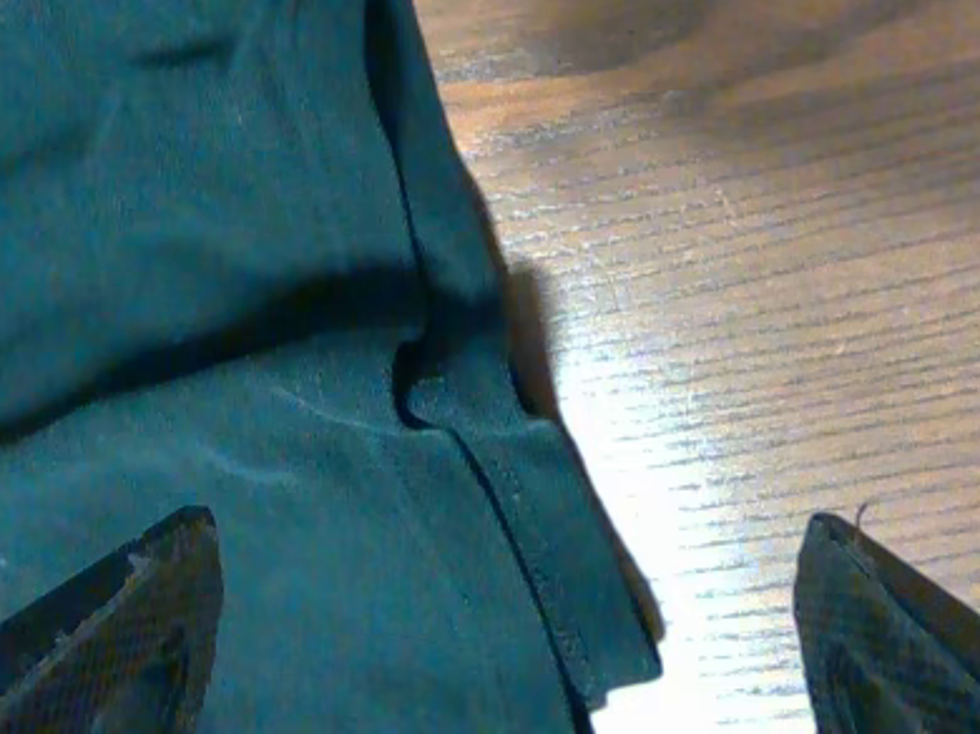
How far does the hand have to reach forward to get level with the garment @ (106, 280), in m?
Answer: Approximately 0.105 metres
Should the jaws be shifted right to match up with the garment @ (106, 280)? True or false?
Answer: False
